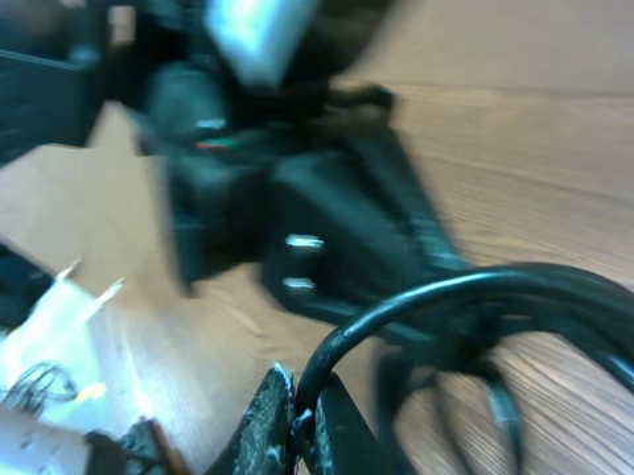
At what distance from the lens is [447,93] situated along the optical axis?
769 mm

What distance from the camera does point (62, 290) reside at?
3.236 m

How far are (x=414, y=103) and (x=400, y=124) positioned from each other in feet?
0.190

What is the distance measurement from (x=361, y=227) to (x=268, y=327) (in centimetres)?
52.7

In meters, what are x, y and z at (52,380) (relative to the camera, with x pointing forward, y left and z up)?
(2.538, 1.584, -0.857)

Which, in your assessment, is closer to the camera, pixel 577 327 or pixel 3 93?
pixel 577 327

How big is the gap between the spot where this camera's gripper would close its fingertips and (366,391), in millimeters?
415

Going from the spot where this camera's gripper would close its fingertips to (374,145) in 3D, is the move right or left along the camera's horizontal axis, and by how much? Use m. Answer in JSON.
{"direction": "right", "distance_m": 0.020}

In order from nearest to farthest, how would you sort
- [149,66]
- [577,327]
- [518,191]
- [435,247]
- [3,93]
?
[577,327]
[435,247]
[3,93]
[149,66]
[518,191]

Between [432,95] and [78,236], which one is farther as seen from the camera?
[78,236]

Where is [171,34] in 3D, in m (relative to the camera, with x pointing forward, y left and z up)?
(0.186, 0.064, 0.089)

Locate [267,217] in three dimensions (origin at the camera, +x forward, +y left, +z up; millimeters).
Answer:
(139, 16, 7)

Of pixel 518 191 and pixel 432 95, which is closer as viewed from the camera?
pixel 518 191

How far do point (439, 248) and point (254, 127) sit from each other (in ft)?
0.226

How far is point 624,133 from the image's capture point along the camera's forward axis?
519mm

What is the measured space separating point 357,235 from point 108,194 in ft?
2.926

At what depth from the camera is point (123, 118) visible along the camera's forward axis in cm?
85.5

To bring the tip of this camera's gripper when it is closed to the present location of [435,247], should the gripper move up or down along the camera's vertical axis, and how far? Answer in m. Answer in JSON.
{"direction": "up", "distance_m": 0.031}

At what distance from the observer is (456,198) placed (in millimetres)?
598

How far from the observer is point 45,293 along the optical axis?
3.286 m

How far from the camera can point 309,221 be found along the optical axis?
5.04 inches

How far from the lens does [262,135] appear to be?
5.34 inches

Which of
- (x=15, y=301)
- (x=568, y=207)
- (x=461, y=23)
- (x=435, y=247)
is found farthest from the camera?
(x=15, y=301)

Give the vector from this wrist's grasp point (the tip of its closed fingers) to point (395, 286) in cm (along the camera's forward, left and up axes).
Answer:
(2.9, -2.3, 2.0)

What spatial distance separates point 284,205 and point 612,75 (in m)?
0.608

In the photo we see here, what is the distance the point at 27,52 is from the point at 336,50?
127 millimetres

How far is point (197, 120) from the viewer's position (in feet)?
0.444
